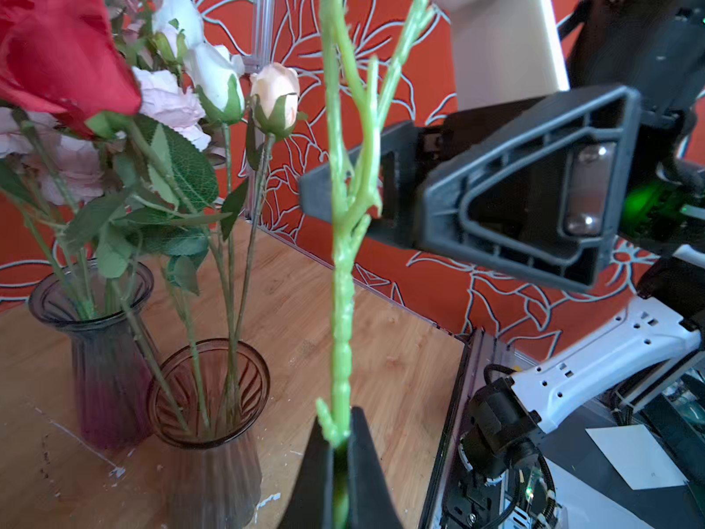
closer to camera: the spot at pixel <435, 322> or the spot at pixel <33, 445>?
The spot at pixel <33, 445>
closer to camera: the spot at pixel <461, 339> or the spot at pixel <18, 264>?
The spot at pixel <18, 264>
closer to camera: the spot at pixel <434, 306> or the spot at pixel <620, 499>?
The spot at pixel <620, 499>
